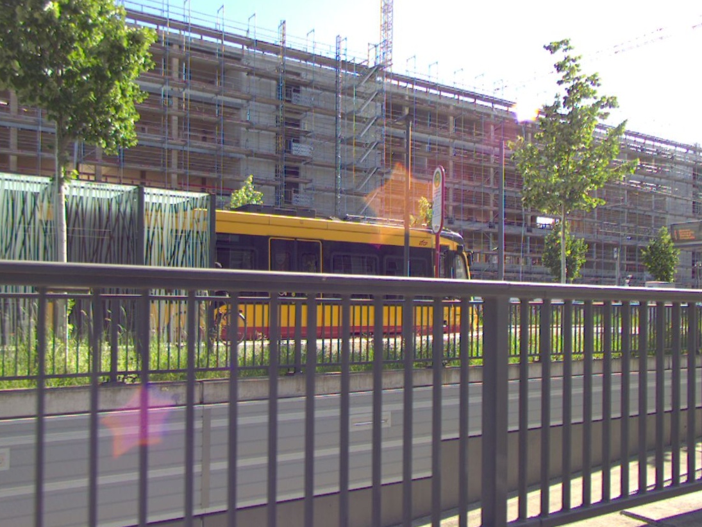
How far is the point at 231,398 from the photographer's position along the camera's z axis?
7.57 meters

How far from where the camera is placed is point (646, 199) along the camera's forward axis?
261 feet

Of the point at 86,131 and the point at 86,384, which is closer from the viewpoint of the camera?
the point at 86,384

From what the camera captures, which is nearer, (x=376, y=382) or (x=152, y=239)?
(x=376, y=382)

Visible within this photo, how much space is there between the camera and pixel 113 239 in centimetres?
954

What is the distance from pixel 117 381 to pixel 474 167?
6857 cm

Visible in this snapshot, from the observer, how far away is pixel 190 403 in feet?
23.9

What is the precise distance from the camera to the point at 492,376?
7.46 feet

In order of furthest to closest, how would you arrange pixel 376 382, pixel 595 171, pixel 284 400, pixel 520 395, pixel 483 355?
pixel 595 171, pixel 520 395, pixel 376 382, pixel 284 400, pixel 483 355

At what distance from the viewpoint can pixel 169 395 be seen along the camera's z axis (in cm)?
726

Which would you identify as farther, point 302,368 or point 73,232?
point 73,232

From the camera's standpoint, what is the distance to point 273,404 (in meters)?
8.02

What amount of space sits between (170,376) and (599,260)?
77.5 meters

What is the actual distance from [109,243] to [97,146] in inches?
59.8

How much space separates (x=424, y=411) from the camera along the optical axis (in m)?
9.48

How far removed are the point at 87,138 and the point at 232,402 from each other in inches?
153

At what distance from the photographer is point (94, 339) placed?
313 inches

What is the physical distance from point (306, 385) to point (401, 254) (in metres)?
5.10

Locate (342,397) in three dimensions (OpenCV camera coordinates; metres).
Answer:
(-0.13, 1.78, 8.65)

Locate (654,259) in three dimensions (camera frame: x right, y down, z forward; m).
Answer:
(19.72, -0.21, 43.05)

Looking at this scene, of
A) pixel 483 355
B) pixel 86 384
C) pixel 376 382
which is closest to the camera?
pixel 483 355

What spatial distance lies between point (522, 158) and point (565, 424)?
17.9 ft

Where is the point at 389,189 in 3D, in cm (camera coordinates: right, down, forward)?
(370, -705, 6421)
